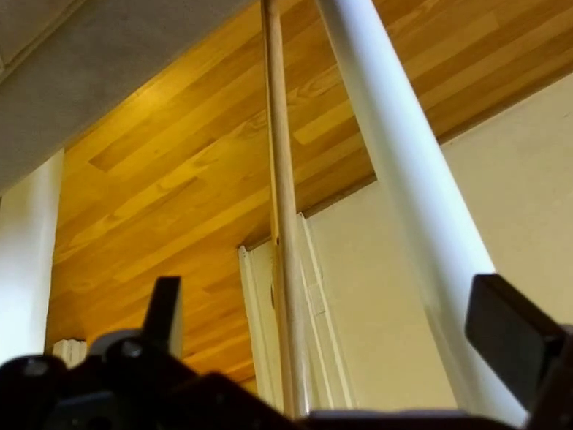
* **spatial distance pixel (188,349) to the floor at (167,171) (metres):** 1.02
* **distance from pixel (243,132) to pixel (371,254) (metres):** 0.45
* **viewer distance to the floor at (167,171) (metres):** 1.32
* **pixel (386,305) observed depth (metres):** 1.31
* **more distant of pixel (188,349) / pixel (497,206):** pixel (188,349)
